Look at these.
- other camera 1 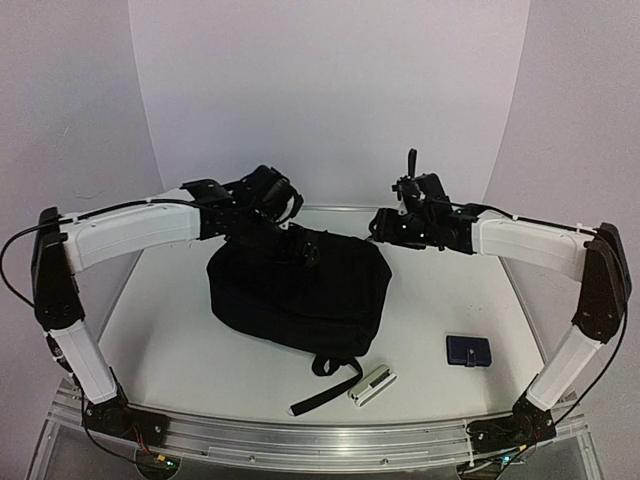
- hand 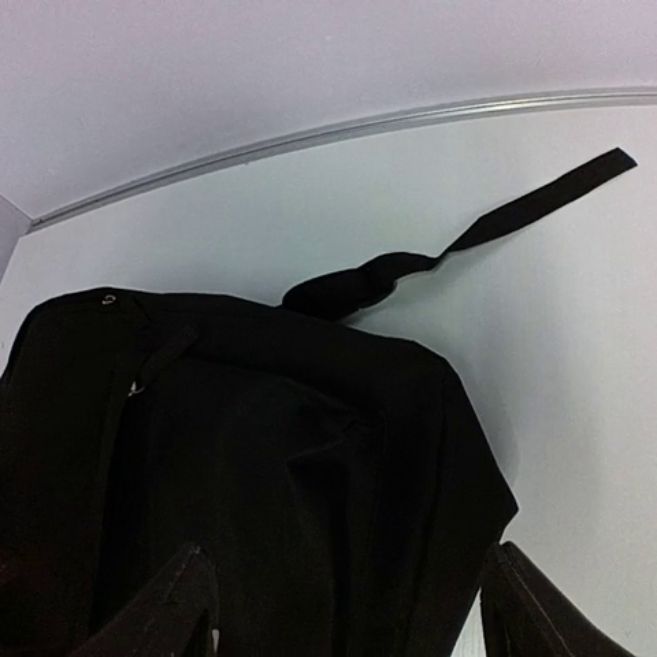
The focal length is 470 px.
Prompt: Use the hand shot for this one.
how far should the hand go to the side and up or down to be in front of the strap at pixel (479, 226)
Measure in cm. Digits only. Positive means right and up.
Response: (9.0, 0.4)

